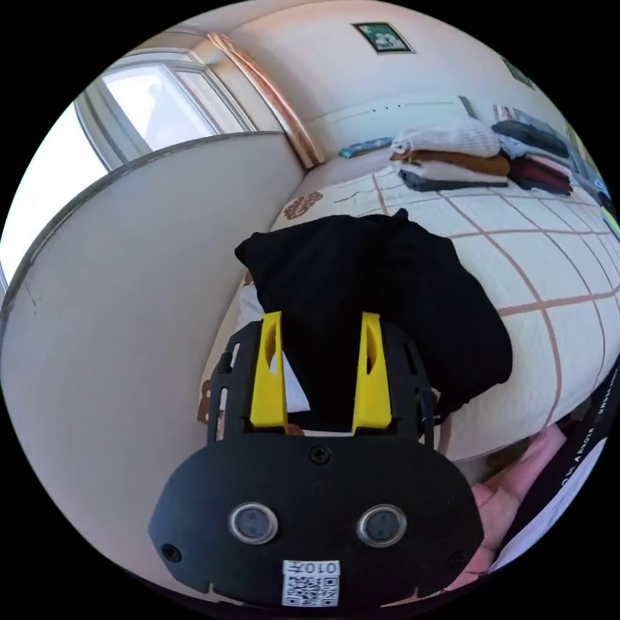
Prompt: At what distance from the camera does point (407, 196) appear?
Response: ~21.7 inches

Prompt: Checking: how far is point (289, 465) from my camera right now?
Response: ~1.7 inches

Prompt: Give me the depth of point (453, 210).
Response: ~16.0 inches

